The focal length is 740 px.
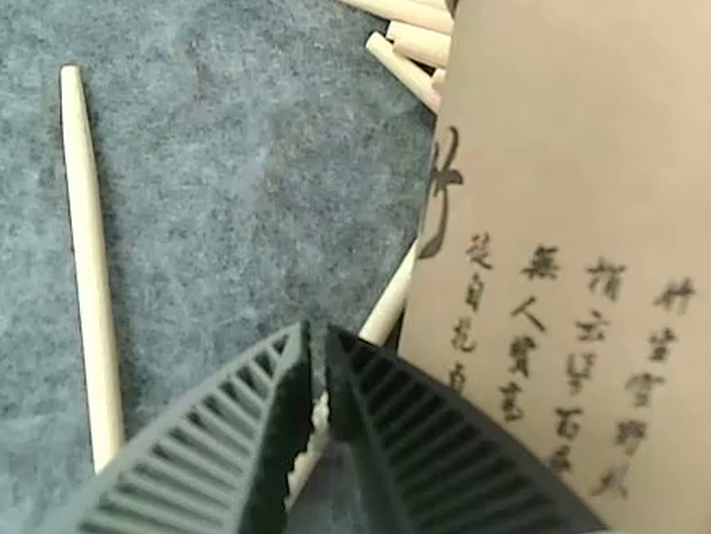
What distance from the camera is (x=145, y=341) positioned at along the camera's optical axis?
0.165 m

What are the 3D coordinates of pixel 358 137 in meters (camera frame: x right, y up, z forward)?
(0.001, 0.030, 0.172)

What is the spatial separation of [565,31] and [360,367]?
0.059 meters

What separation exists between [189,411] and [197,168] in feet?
0.256

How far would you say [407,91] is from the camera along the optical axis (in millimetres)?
175

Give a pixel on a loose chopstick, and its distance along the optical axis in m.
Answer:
(88,256), 0.160 m

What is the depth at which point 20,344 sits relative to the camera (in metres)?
0.161

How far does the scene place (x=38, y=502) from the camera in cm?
16.1

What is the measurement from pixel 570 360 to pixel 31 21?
137 millimetres

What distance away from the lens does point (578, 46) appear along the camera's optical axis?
3.77 inches

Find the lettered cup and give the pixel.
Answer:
(649, 241)

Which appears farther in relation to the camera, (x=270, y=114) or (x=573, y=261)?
(x=270, y=114)

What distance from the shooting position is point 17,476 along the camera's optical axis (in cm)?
16.0

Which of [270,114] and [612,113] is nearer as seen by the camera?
[612,113]

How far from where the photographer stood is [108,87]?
16.6cm

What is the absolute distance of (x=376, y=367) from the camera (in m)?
0.116

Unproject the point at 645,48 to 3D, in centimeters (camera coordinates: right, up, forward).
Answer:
(3.7, 2.8, 9.2)
